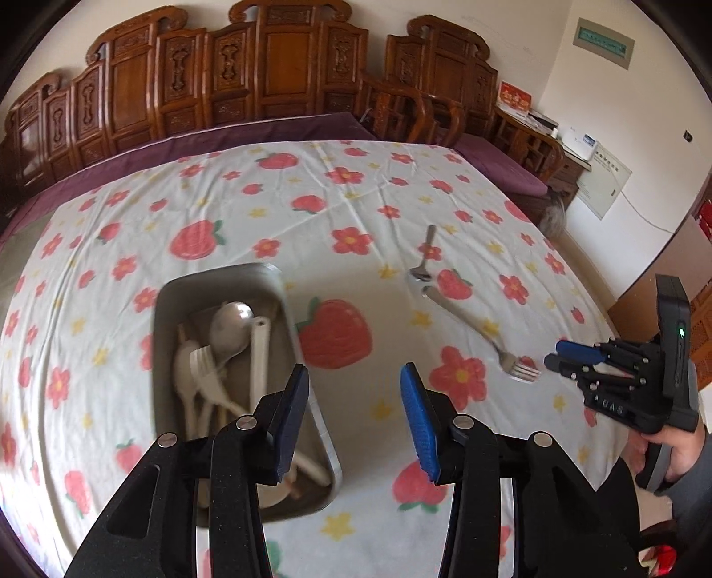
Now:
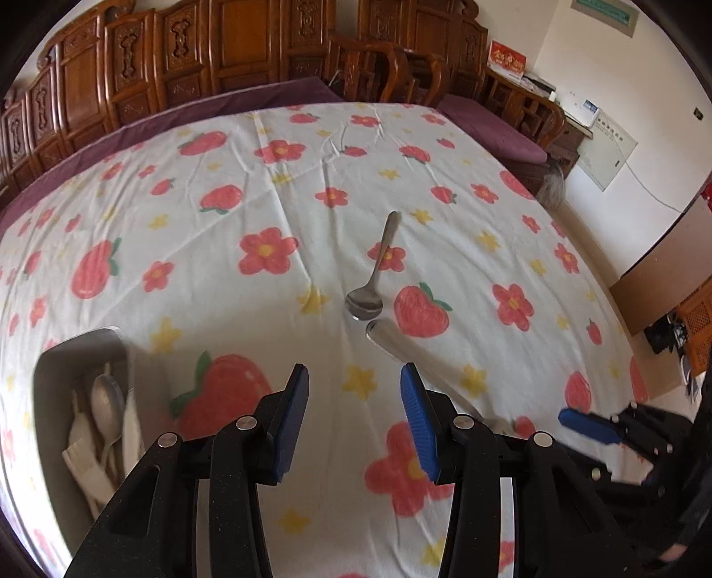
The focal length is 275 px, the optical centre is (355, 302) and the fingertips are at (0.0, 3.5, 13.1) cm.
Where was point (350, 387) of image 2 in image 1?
[415, 322]
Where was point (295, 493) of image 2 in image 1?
[383, 388]
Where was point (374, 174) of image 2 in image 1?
[415, 199]
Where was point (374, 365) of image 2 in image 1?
[429, 311]
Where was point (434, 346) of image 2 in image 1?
[464, 304]
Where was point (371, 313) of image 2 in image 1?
[424, 282]
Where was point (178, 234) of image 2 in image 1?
[278, 223]
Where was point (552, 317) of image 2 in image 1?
[542, 299]
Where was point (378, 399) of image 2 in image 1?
[434, 330]
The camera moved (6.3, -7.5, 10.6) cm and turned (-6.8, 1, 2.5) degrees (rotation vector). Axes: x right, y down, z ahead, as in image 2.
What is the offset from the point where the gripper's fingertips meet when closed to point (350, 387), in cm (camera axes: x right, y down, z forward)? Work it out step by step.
Same point in image 1: (415, 322)
Lens distortion: small
With the camera's turn undone = (415, 322) rotated by (6.8, -1, -2.5) degrees = (410, 287)
Disparity in y = 287 − 387 = -100 px
Pixels from centre = 287 − 302 = -15 px
Depth = (focal length × move down − pixels from centre × move ahead) / disparity = (275 × (-7.5) − (-15) × 10.6) / (-100) = (-2062.5 − (-159)) / (-100) = -1903.5 / (-100) = 19.0 cm
Right of the camera = (x − centre x) × depth / focal length = (350 − 355) × 19.0 / 275 = -0.3 cm
Down from the camera = (y − centre y) × depth / focal length = (387 − 302) × 19.0 / 275 = 5.9 cm
Offset = (right, down, depth) − fingertips = (-0.3, 5.9, 19.0) − (0.0, 3.5, 13.1) = (-0.3, 2.4, 5.9) cm
Would closing now pinch that exact spot? no
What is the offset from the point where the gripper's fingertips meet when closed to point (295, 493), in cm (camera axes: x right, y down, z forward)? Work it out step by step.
Same point in image 1: (383, 388)
Lens distortion: too large to triangulate
Depth ≈ 14.3 cm
Right of the camera ≈ -3.9 cm
Down from the camera ≈ 12.3 cm
Offset = (right, down, depth) − fingertips = (-3.9, 12.3, 14.3) − (0.0, 3.5, 13.1) = (-3.9, 8.8, 1.2) cm
Would closing now pinch that exact spot? no
